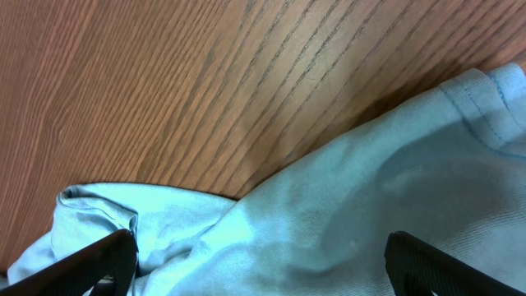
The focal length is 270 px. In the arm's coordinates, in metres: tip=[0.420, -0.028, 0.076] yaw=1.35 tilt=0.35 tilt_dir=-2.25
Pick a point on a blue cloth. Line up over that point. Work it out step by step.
Blue cloth: at (421, 173)
Where the gripper would land: (299, 171)
Offset right in the picture ~ 0.065 m
Offset up in the picture ~ 0.009 m
Picture right, in the arm's axes = (cos(yaw), sin(yaw)) = (cos(1.35), sin(1.35)) = (0.219, 0.976)
Picture up, in the arm's axes = (-sin(yaw), cos(yaw)) = (-0.976, 0.219)
Move = offset right * picture right + offset up * picture up = 0.065 * (0.219, 0.976) + 0.009 * (-0.976, 0.219) = (0.005, 0.065) m
Goal = tip + move = (0.420, -0.028) + (0.005, 0.065) = (0.425, 0.037) m
Length of the move = sqrt(0.005**2 + 0.065**2) = 0.065 m
Lined up to begin with (within 0.02 m)? 0.065 >= 0.02, so no
